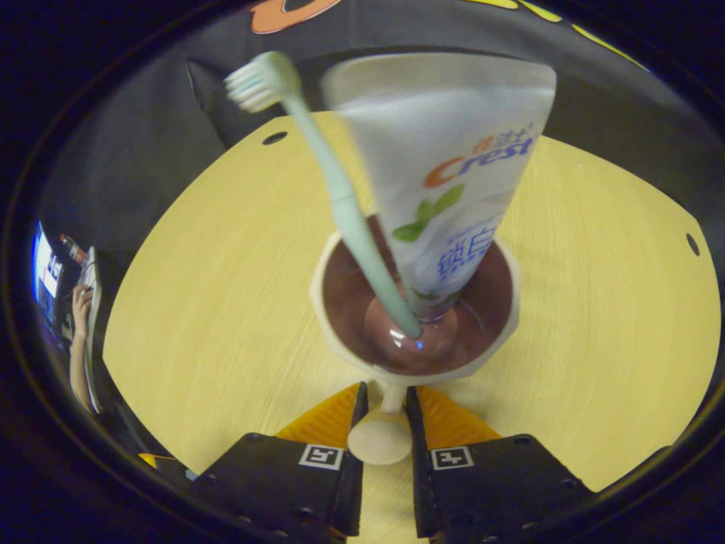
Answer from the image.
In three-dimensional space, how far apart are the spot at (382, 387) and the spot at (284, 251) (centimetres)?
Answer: It's about 14.8 centimeters.
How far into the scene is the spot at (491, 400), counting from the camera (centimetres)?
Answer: That's 12.1 centimeters.
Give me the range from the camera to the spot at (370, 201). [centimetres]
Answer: I'd say 22.1 centimeters.
